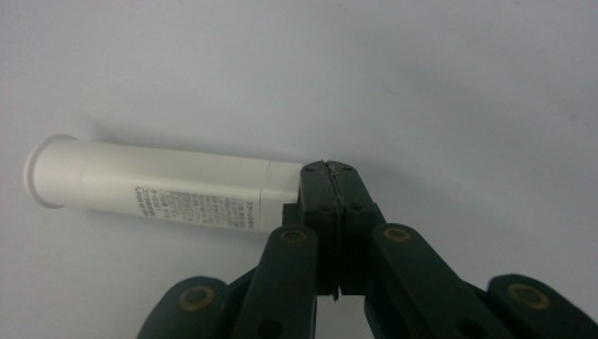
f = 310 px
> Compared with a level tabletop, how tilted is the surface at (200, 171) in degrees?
37
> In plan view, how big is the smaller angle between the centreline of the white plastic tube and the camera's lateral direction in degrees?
6
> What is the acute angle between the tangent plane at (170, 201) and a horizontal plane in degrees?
29
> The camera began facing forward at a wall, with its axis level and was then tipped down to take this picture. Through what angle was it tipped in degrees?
85
